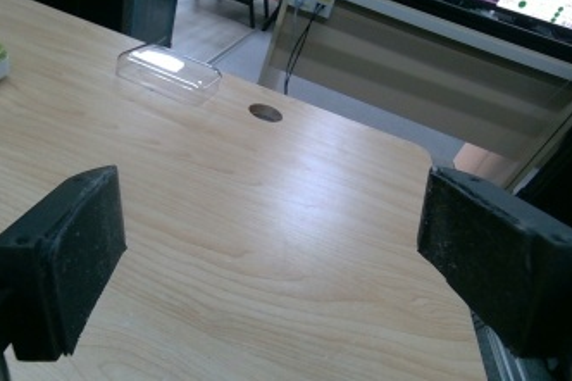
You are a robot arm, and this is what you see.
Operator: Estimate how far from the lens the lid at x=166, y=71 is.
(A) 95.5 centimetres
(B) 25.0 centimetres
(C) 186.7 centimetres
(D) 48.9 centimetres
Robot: D
